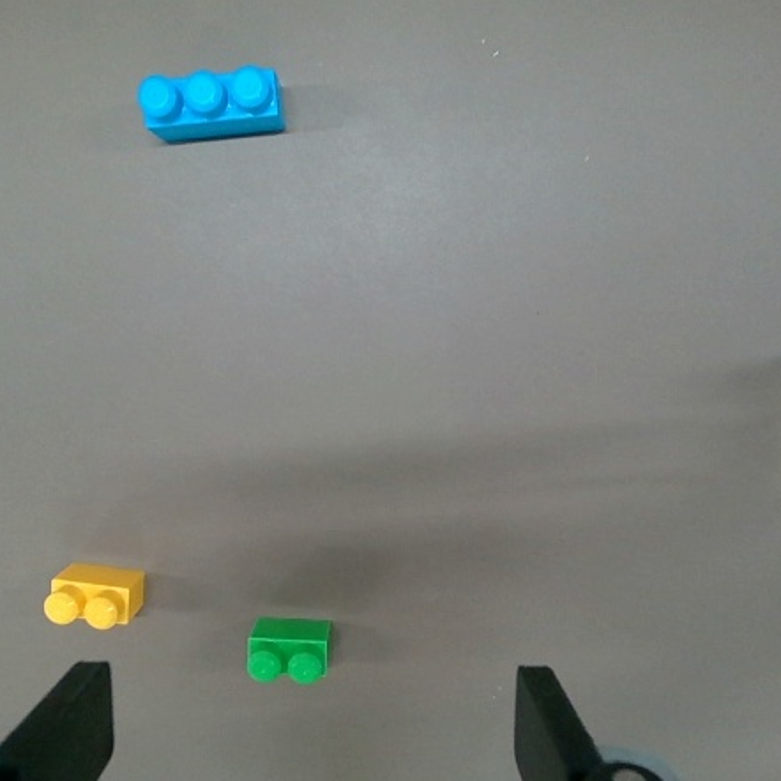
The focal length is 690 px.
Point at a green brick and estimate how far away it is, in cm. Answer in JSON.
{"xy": [294, 652], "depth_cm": 53.7}
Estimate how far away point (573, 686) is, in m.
0.582
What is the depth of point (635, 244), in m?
0.520
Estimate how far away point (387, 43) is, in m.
0.500
